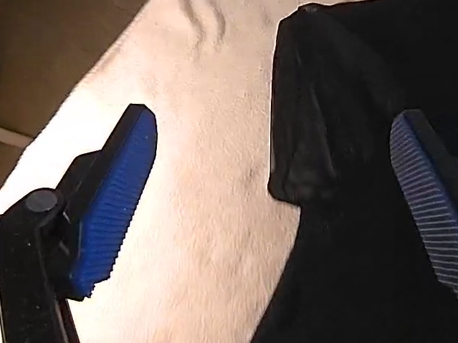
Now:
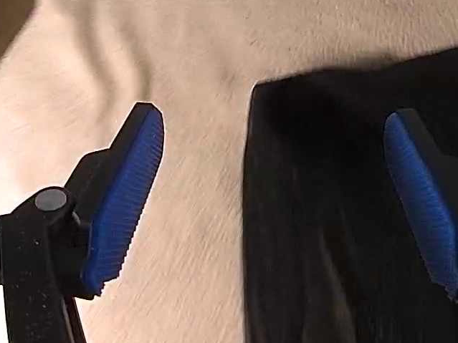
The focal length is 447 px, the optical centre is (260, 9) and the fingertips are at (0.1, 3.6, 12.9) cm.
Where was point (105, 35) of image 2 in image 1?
[198, 5]
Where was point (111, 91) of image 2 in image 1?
[203, 34]
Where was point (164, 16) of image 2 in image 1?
out of view
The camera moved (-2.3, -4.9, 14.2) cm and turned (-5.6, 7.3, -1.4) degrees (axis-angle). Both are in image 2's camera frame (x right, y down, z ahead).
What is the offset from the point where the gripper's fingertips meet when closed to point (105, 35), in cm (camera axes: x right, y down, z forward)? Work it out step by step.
In image 1: (198, 5)
Lens distortion: small
Without the rotation = (198, 5) rotated by (5.6, -7.3, 1.4) degrees = (139, -42)
Parallax in y = -42 - 35 = -77 px
Pixels from centre = -42 - 9 = -51 px
Depth = (focal length * move down - pixels from centre * move ahead) / parallax = (447 * (-4.9) - (-51) * 14.2) / (-77) = (-2190.3 - (-724.2)) / (-77) = -1466.1 / (-77) = 19.0 cm
Right of the camera: about -6.9 cm
Down from the camera: about 1.2 cm
Offset = (right, down, depth) - fingertips = (-6.9, 1.2, 19.0) - (0.1, 3.6, 12.9) = (-7.0, -2.4, 6.1) cm
Is that point where the fingertips would close? no
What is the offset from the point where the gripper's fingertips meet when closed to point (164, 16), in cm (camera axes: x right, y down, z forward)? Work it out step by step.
In image 1: out of view, so can't triangulate
Depth: about 18.4 cm
Right of the camera = (x - centre x) * depth / focal length = (164 - 260) * 18.4 / 447 = -4.0 cm
Down from the camera = (y - centre y) * depth / focal length = (16 - 9) * 18.4 / 447 = 0.3 cm
Offset = (right, down, depth) - fingertips = (-4.0, 0.3, 18.4) - (0.1, 3.6, 12.9) = (-4.1, -3.3, 5.5) cm
Is that point where the fingertips would close? no
